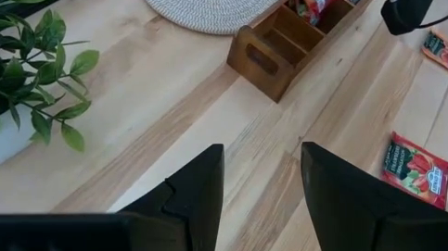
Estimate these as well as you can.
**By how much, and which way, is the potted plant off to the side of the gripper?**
17.1 centimeters left

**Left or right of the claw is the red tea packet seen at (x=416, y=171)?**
right

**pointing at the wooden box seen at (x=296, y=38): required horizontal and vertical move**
6.2 centimeters right and 0.6 centimeters up

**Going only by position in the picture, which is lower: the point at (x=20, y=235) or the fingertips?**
the point at (x=20, y=235)

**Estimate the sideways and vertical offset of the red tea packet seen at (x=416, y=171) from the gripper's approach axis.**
18.6 centimeters right and 12.6 centimeters down

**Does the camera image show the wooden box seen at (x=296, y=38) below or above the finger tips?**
above

